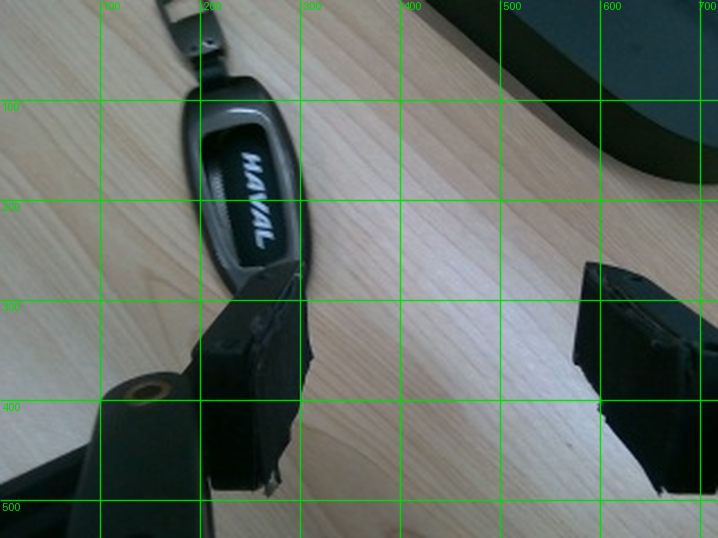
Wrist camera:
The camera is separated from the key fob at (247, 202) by 180 millimetres.
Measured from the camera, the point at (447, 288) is 187 millimetres away.
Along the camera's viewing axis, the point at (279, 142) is 183 millimetres out.
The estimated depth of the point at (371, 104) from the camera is 206 millimetres.
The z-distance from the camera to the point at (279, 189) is 181 millimetres.
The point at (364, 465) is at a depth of 174 millimetres.
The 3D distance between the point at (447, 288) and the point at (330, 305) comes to 45 millimetres.
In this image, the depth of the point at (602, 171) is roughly 196 millimetres.
